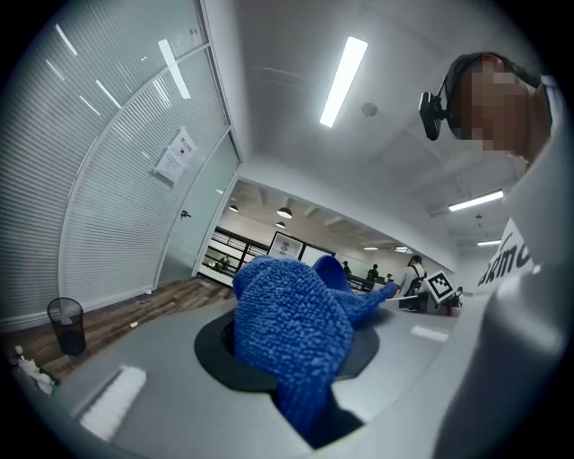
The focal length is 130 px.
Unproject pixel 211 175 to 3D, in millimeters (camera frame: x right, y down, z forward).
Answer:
(-1033, -745, 1734)

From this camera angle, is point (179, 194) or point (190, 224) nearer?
point (179, 194)

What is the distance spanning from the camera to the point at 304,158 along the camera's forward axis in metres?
2.818

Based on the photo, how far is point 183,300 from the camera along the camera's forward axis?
131.9cm

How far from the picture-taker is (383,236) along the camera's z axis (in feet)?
9.608

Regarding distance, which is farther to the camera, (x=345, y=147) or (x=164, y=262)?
(x=345, y=147)

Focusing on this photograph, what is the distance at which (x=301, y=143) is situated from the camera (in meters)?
2.827

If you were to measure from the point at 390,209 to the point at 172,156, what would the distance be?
4205mm

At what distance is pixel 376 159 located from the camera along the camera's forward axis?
2.646 metres

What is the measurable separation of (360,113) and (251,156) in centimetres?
232.3

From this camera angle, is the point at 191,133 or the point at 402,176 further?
the point at 402,176

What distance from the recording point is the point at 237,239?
8.292 ft

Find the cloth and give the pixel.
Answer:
[297,332]

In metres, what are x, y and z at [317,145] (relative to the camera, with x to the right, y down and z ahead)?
(0.785, -1.915, 2.842)

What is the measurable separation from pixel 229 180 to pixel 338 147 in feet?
8.379

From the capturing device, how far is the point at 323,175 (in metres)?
2.809

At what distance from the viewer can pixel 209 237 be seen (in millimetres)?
2276

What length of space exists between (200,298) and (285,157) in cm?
303.7
